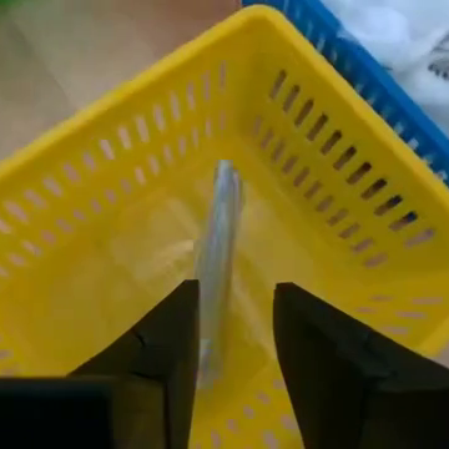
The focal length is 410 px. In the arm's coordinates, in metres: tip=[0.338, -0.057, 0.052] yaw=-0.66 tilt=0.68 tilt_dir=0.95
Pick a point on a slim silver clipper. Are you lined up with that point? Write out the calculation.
Slim silver clipper: pixel (218, 250)
Going straight down, the gripper lands at: (226, 316)
Error right in the picture: about -0.002 m
Error up in the picture: about 0.024 m
Picture right, in the arm's axes = (cos(yaw), sin(yaw)) = (cos(-0.66), sin(-0.66)) = (0.790, -0.613)
Picture up, in the arm's axes = (-sin(yaw), cos(yaw)) = (0.613, 0.790)
Move = error right * picture right + error up * picture up = -0.002 * (0.790, -0.613) + 0.024 * (0.613, 0.790) = (0.013, 0.020) m
New position = tip + move = (0.338, -0.057) + (0.013, 0.020) = (0.351, -0.037) m
Distance to move = sqrt(0.013^2 + 0.020^2) = 0.024 m
Lined up (within 0.02 m)? 0.024 >= 0.02, so no
